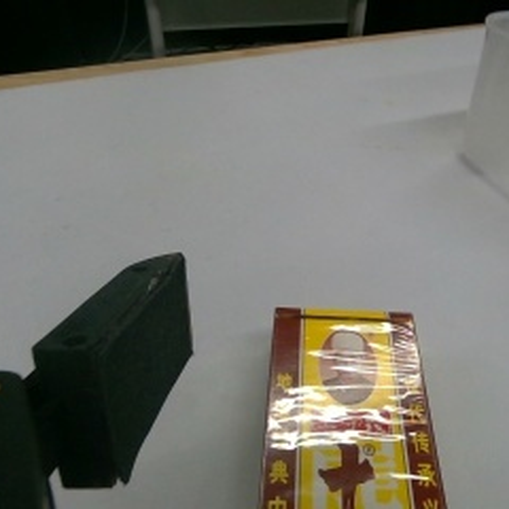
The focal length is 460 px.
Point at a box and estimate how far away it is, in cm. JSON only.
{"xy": [355, 416], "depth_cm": 16.4}
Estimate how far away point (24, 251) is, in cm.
23.8
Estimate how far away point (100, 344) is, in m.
0.07
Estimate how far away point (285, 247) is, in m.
0.26
